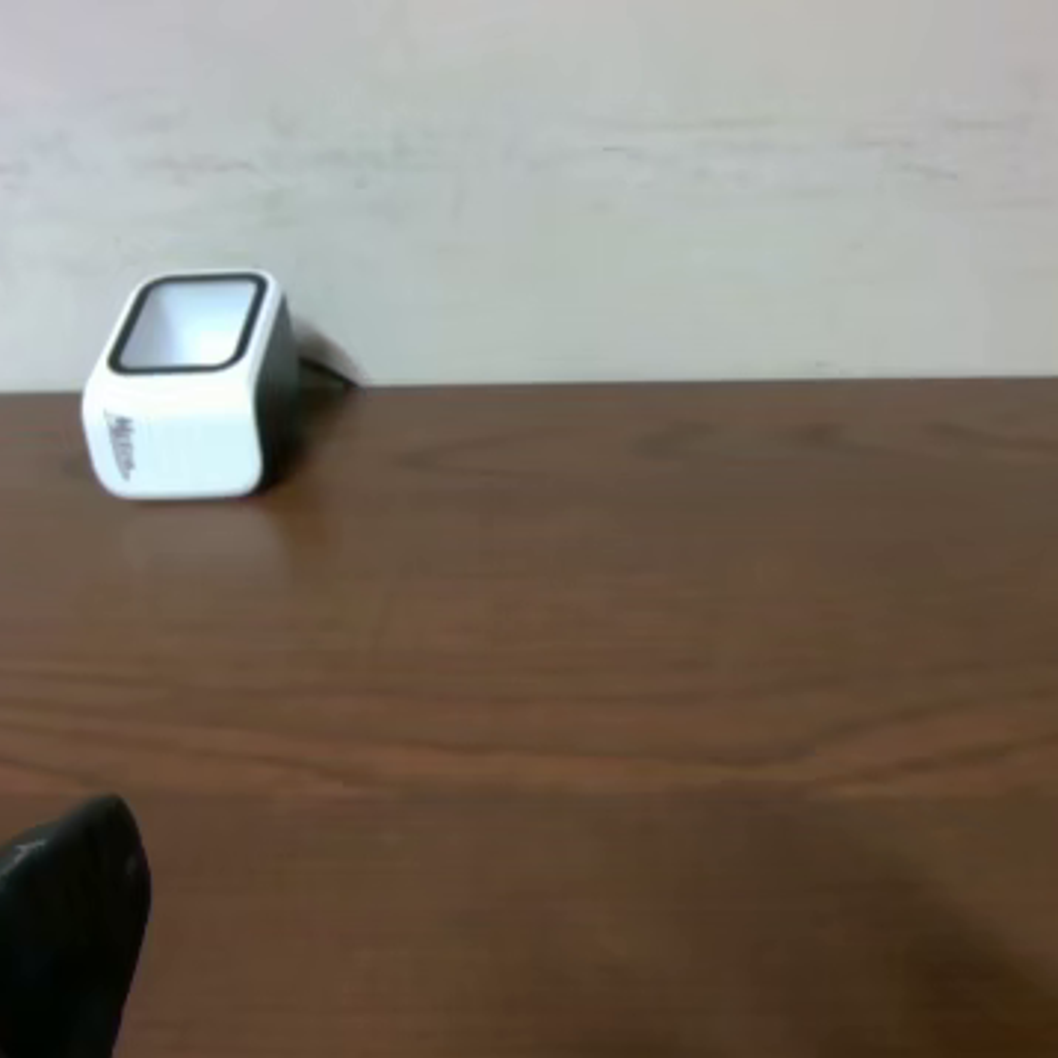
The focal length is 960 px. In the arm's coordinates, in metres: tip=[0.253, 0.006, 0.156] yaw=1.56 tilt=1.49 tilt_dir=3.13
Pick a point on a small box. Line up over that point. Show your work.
Small box: at (190, 397)
Going straight down, the gripper lands: below the image
Gap right in the image ≈ -0.209 m
Gap up in the image ≈ 0.362 m
Image right, in the arm's axes = (cos(yaw), sin(yaw)) = (cos(1.56), sin(1.56)) = (0.011, 1.000)
Image up, in the arm's axes = (-sin(yaw), cos(yaw)) = (-1.000, 0.011)
Move = gap right × image right + gap up × image up = -0.209 × (0.011, 1.000) + 0.362 × (-1.000, 0.011) = (-0.364, -0.205) m
New position = tip + move = (0.253, 0.006) + (-0.364, -0.205) = (-0.111, -0.199) m
Length of the move = √((-0.364)² + (-0.205)²) = 0.418 m
Lined up already (within 0.02 m)? 0.418 ≥ 0.02, so no
